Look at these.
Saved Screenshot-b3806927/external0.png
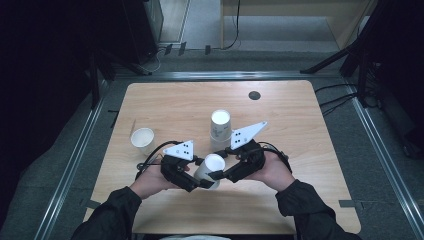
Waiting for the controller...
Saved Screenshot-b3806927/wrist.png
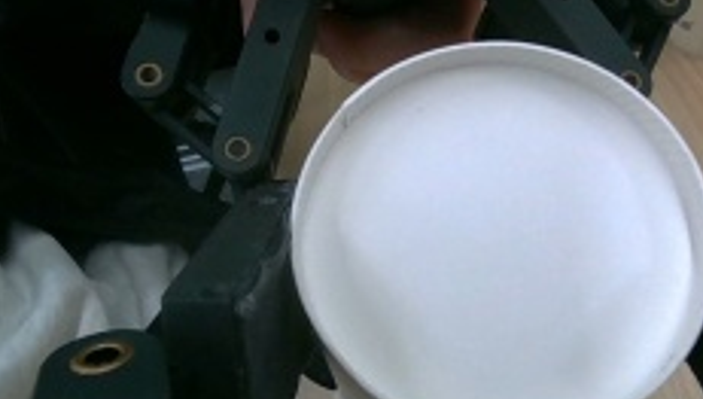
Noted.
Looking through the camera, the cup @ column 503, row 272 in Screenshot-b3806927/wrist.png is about 81 millimeters away.
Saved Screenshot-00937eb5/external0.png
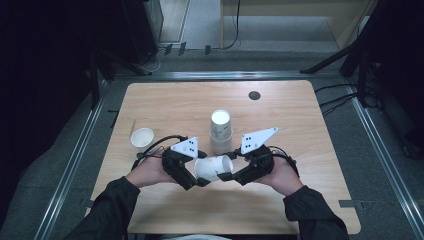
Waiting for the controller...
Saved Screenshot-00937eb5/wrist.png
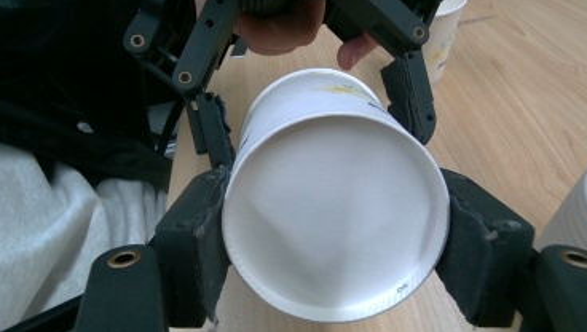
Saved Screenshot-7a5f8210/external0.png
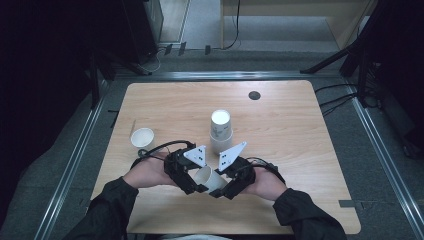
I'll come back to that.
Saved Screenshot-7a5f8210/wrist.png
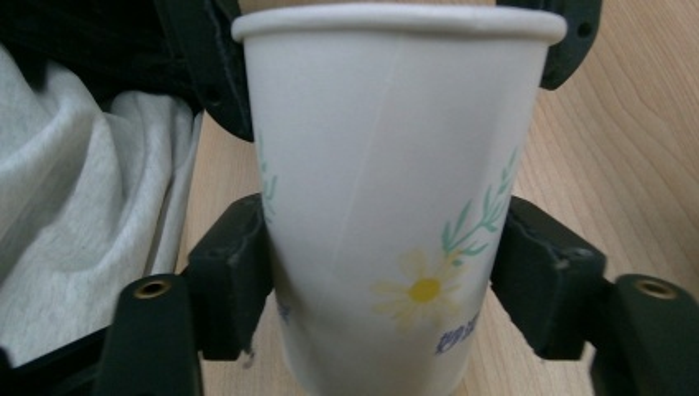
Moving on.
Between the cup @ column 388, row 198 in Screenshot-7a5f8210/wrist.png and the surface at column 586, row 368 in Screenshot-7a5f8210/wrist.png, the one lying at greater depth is the surface at column 586, row 368 in Screenshot-7a5f8210/wrist.png.
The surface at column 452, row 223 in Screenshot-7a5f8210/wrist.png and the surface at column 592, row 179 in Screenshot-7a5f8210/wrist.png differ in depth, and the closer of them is the surface at column 452, row 223 in Screenshot-7a5f8210/wrist.png.
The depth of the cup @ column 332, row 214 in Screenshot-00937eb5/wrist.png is 80 millimeters.
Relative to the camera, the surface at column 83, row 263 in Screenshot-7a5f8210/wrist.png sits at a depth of 163 millimeters.
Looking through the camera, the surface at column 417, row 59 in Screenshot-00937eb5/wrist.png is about 151 millimeters away.
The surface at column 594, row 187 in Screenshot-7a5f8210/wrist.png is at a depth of 169 millimeters.
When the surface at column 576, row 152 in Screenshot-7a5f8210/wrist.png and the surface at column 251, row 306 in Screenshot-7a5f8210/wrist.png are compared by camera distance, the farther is the surface at column 576, row 152 in Screenshot-7a5f8210/wrist.png.
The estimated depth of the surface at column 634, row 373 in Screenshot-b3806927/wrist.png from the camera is 74 millimeters.
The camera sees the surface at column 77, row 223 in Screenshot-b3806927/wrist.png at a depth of 339 millimeters.
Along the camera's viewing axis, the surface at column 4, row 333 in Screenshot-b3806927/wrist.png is 271 millimeters out.
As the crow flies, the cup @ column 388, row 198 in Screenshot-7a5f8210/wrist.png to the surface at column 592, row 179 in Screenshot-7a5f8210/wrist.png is 156 millimeters.
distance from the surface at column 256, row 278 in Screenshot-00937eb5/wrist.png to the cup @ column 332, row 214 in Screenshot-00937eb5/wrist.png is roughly 24 millimeters
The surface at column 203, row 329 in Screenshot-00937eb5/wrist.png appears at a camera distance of 232 millimeters.
